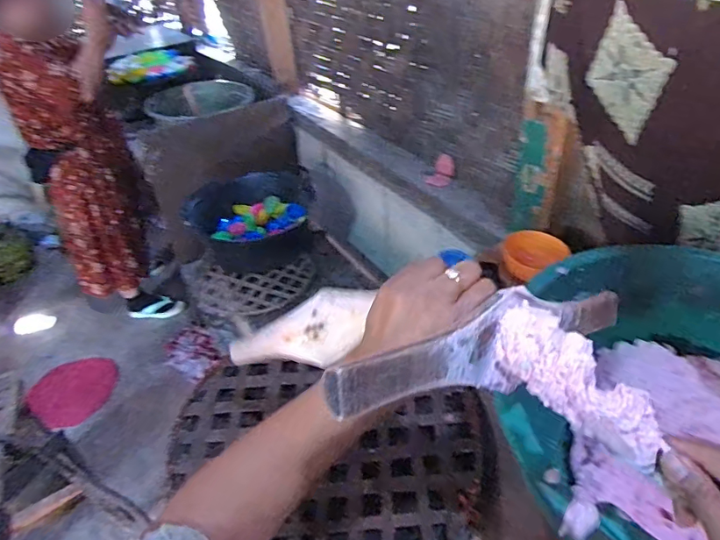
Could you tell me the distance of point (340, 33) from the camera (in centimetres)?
163.7

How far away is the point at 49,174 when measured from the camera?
1.747 metres

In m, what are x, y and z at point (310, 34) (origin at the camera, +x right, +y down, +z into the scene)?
(-0.197, -0.930, 1.859)

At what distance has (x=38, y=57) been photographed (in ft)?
5.006

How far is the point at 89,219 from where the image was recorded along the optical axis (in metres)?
1.872

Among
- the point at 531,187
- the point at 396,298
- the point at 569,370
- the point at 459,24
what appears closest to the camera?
the point at 569,370

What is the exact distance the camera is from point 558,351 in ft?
1.104

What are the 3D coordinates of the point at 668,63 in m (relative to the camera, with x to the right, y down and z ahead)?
(0.428, -0.288, 0.665)

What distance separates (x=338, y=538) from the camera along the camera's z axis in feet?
1.825

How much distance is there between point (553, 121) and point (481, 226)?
1.458 ft

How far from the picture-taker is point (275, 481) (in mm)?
394

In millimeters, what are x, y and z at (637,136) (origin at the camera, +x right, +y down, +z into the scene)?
(424, -207, 742)

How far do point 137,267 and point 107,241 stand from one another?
210 millimetres

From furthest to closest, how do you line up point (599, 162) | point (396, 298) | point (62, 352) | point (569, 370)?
point (62, 352), point (599, 162), point (396, 298), point (569, 370)

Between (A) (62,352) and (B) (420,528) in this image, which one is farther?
(A) (62,352)

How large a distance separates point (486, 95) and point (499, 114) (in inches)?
2.44

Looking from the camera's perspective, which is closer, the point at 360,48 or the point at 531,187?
the point at 531,187

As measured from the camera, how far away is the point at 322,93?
202.6cm

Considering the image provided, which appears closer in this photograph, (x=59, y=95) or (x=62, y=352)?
(x=59, y=95)

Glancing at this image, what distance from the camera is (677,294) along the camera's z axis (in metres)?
0.672

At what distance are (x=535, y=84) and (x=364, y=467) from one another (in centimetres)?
74.9

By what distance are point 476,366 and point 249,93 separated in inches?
81.26

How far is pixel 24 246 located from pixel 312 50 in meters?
1.711
